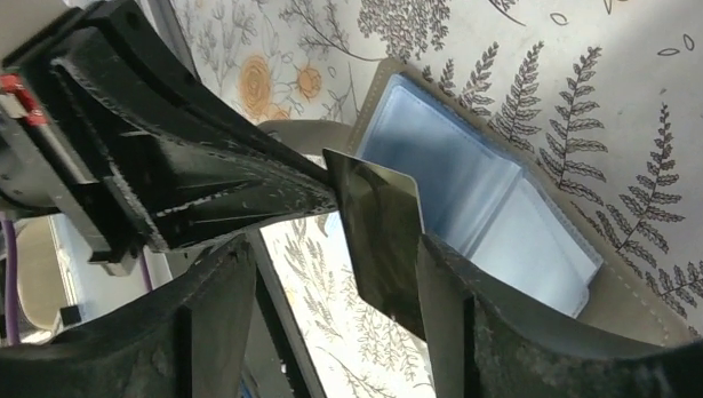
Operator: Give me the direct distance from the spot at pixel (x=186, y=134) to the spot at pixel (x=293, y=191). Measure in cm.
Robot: 5.0 cm
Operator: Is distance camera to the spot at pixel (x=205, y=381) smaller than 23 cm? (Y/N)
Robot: Y
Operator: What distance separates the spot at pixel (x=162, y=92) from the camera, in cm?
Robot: 19.6 cm
